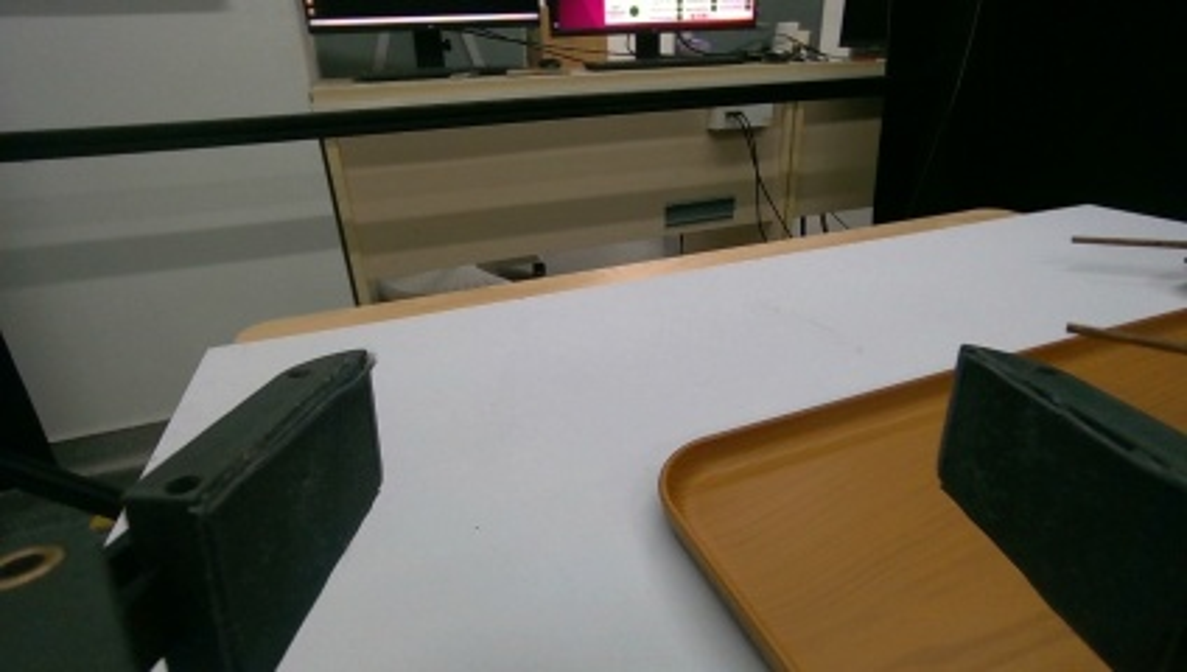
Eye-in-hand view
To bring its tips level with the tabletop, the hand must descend 10.5 cm.
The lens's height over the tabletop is 15.9 cm.
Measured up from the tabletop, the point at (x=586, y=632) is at 0.0 cm.
